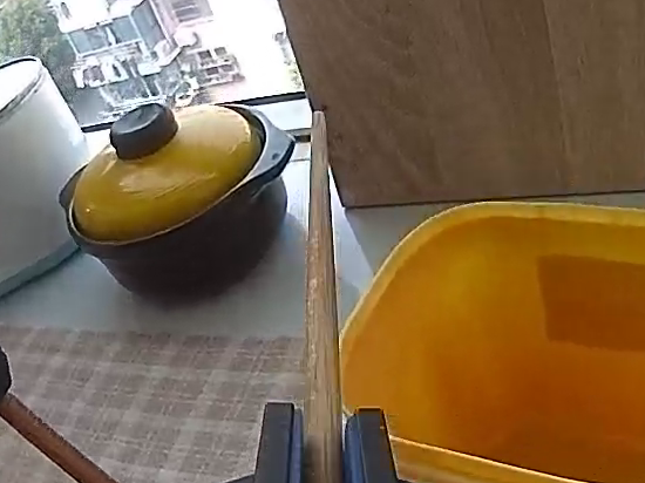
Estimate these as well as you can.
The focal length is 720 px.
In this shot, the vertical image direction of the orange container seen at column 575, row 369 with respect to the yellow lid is down.
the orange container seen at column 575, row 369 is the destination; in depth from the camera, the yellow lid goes closer
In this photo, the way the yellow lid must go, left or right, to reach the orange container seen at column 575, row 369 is right.
